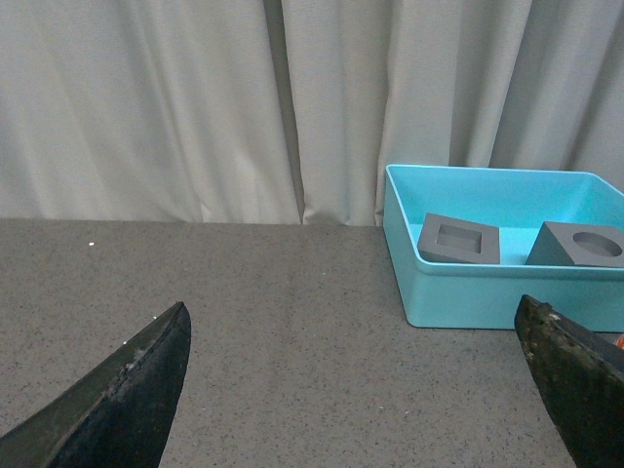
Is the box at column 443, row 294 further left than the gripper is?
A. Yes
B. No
B
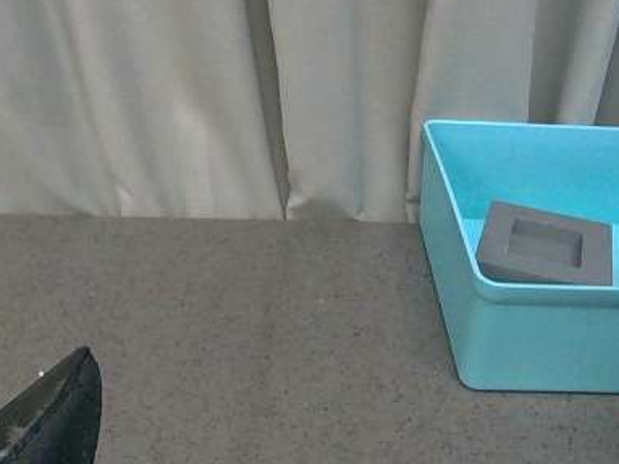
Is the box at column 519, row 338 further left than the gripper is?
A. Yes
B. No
B
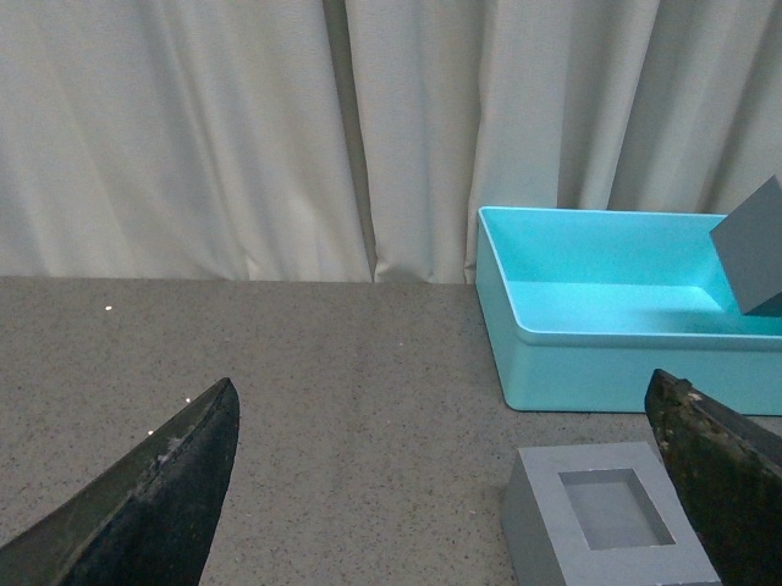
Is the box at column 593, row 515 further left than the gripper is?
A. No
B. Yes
A
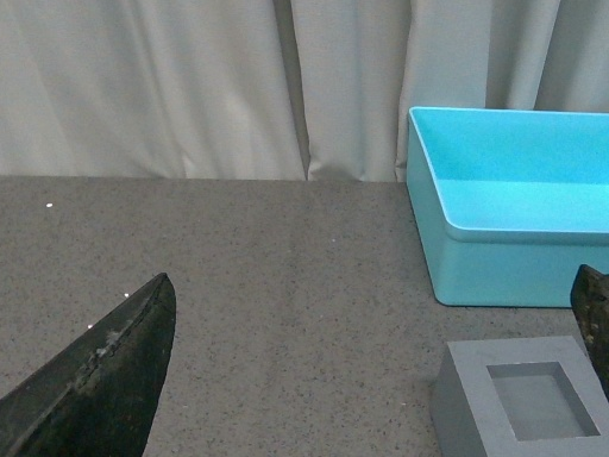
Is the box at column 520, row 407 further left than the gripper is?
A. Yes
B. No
B
